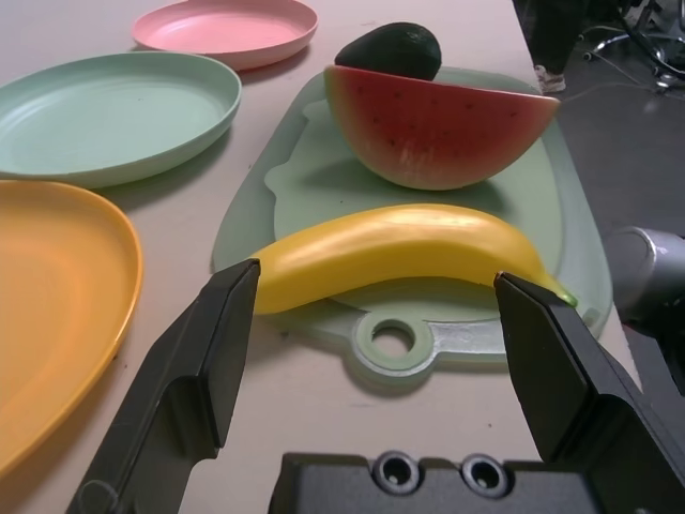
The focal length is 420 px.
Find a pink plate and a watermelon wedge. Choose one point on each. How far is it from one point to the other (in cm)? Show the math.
Pink plate: pixel (248, 34), depth ≈ 47.6 cm
Watermelon wedge: pixel (424, 134), depth ≈ 24.5 cm
Offset across the image ≈ 23.8 cm
Depth offset = 47.6 − 24.5 = 23.1 cm
Distance = √(offset across the image² + depth offset²) = √(23.8² + 23.1²) = 33.2 cm
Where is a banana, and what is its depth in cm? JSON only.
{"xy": [362, 248], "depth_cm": 19.2}
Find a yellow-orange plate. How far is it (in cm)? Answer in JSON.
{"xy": [70, 246], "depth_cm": 23.4}
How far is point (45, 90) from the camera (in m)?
0.348
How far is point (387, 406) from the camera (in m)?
0.174
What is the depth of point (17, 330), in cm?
19.7
